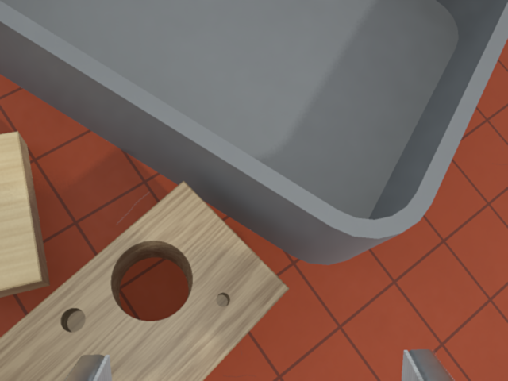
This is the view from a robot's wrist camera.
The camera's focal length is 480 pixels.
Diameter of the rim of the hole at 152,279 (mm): 27
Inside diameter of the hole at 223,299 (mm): 5
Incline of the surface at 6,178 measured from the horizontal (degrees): 0
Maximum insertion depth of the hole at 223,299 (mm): 7
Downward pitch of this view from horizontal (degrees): 69
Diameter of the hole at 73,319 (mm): 8
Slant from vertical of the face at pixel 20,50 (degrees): 0
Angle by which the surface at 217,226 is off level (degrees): 0
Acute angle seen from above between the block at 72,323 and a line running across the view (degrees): 46
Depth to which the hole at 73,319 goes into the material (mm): 12
